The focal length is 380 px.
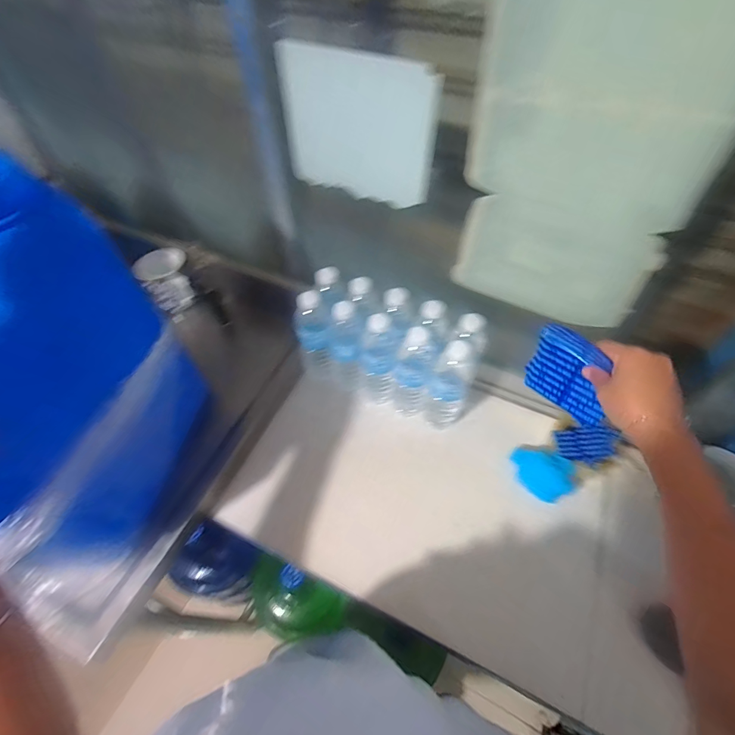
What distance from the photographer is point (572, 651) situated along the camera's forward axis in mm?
518

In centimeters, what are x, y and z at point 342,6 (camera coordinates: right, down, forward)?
(-4.0, -59.0, 61.6)

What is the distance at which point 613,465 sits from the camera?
64.8cm

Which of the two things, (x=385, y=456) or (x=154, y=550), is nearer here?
(x=154, y=550)

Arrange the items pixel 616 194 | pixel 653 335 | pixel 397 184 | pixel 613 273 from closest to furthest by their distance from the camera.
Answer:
pixel 616 194
pixel 613 273
pixel 397 184
pixel 653 335

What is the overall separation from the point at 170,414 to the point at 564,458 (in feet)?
2.059

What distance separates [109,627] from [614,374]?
68.6 cm

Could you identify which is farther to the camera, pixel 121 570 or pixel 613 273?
pixel 121 570

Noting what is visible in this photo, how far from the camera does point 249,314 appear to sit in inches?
32.03

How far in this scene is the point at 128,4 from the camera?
740 mm

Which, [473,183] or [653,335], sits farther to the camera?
[653,335]

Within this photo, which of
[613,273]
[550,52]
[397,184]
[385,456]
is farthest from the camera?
[385,456]

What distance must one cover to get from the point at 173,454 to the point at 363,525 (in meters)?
0.326

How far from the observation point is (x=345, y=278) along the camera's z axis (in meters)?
0.665

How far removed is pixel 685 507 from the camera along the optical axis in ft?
1.036

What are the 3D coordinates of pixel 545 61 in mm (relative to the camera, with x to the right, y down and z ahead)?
(170, -292, 360)

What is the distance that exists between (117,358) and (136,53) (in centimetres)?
72.8

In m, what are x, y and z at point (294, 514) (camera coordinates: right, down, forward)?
(-0.121, 0.245, 0.626)

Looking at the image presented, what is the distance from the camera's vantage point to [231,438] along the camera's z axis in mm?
659

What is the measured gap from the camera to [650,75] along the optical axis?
342 millimetres

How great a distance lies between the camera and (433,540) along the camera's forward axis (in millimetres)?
602

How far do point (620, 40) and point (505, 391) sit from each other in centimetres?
49.7

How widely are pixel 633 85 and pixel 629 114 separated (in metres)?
0.023
